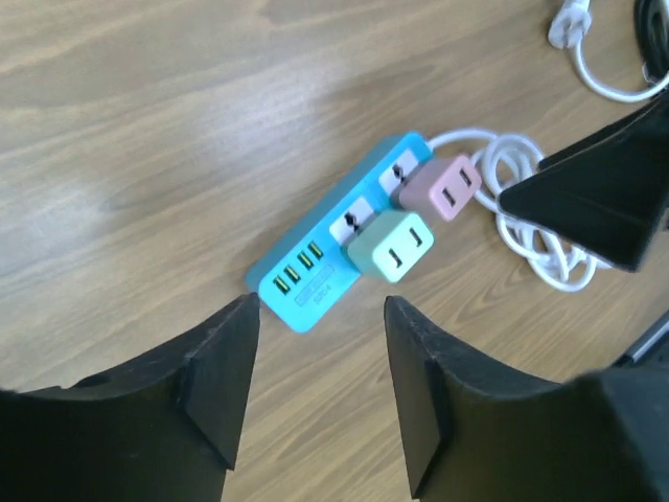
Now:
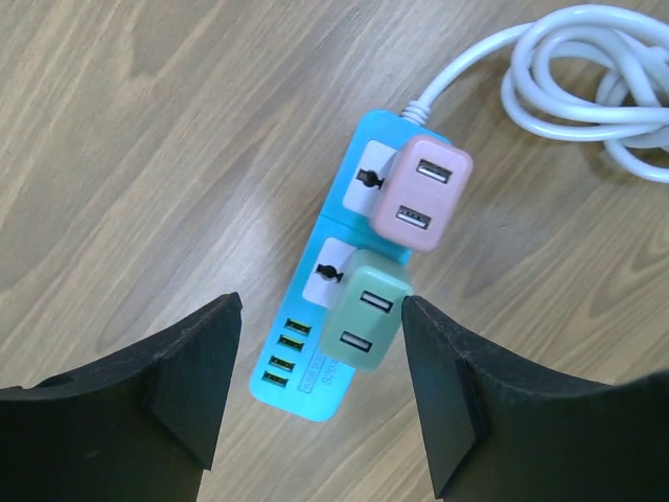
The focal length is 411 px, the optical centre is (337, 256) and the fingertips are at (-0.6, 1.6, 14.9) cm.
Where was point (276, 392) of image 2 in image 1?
[278, 297]
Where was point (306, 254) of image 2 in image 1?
[343, 201]
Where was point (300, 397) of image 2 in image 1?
[293, 307]
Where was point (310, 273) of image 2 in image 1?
[340, 215]
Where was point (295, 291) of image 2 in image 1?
[325, 224]
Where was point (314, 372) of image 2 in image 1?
[310, 290]
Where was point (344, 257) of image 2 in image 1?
[365, 215]
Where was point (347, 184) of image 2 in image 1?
[385, 168]
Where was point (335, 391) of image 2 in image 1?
[318, 311]
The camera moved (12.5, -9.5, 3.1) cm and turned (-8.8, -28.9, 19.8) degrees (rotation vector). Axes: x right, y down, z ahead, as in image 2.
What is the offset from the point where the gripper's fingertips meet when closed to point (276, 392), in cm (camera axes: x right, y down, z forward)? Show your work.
Same point in image 1: (278, 297)
Lens distortion: small
Without the rotation = (278, 297) rotated by (8.8, 28.9, -19.8) degrees = (496, 215)
Shift in x = 496 - 276 = 220 px
Pixels from centre = 496 - 337 = 159 px
Depth = (focal length * move right - pixels from centre * move ahead) / shift = (411 * 12.5 - 159 * 3.1) / 220 = (5137.5 - 492.9) / 220 = 4644.6 / 220 = 21.1 cm
Right of the camera = (x - centre x) * depth / focal length = (276 - 337) * 21.1 / 411 = -3.1 cm
Down from the camera = (y - centre y) * depth / focal length = (392 - 256) * 21.1 / 411 = 7.0 cm
From the fingertips = (right, down, depth) - fingertips = (-3.1, 7.0, 21.1) - (-0.6, 1.6, 14.9) = (-2.5, 5.4, 6.2) cm
Would the fingertips close on that exact spot? no
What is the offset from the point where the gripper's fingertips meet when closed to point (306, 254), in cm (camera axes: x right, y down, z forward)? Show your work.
Same point in image 1: (343, 201)
Lens distortion: small
Without the rotation = (343, 201) rotated by (8.8, 28.9, -19.8) degrees = (535, 84)
Shift in x = 535 - 306 = 229 px
Pixels from centre = 535 - 337 = 198 px
Depth = (focal length * move right - pixels from centre * move ahead) / shift = (411 * 12.5 - 198 * 3.1) / 229 = (5137.5 - 613.8) / 229 = 4523.7 / 229 = 19.8 cm
Right of the camera = (x - centre x) * depth / focal length = (306 - 337) * 19.8 / 411 = -1.5 cm
Down from the camera = (y - centre y) * depth / focal length = (254 - 256) * 19.8 / 411 = -0.1 cm
From the fingertips = (right, down, depth) - fingertips = (-1.5, -0.1, 19.8) - (-0.6, 1.6, 14.9) = (-0.9, -1.7, 4.9) cm
Would the fingertips close on that exact spot? no
